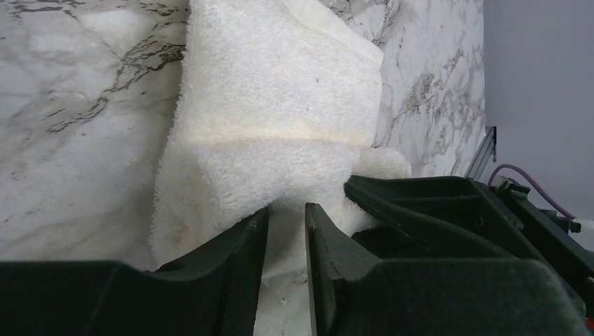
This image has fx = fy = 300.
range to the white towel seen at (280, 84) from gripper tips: 2.5 inches
